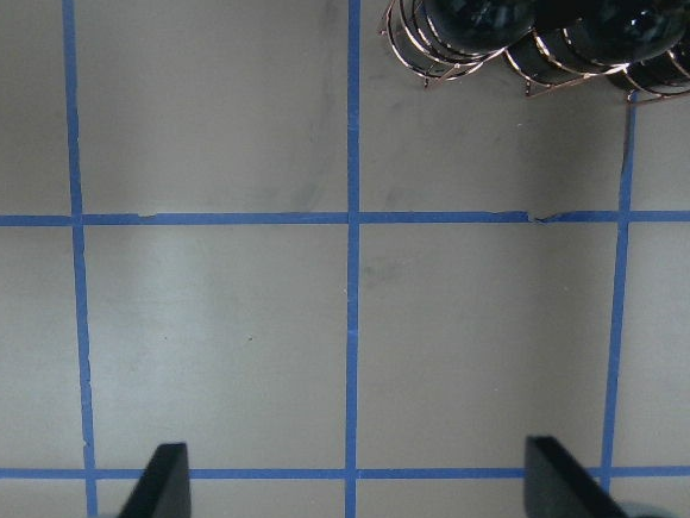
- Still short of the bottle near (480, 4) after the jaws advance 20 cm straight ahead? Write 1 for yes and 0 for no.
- 0
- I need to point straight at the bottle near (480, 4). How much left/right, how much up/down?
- Right: 7.8 cm, up: 17.7 cm.
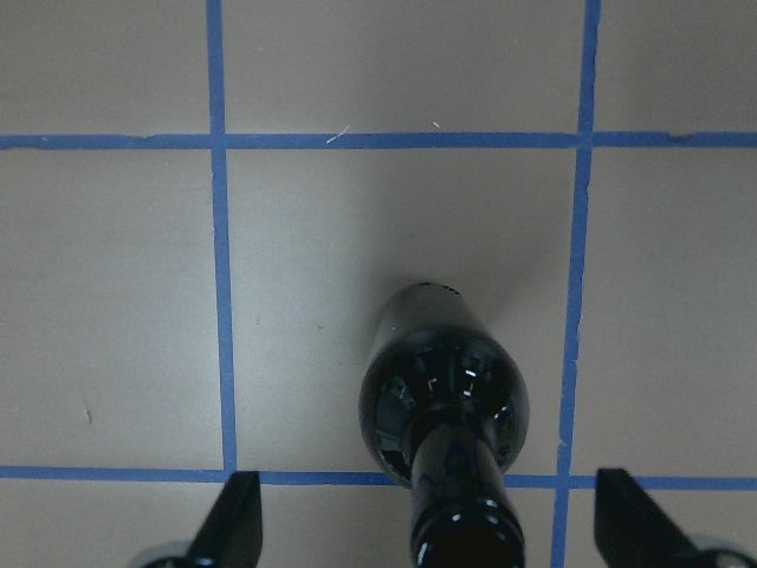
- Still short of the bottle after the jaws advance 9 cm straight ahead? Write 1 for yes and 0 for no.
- 0
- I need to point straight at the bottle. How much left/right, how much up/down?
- Right: 1.1 cm, up: 1.1 cm.
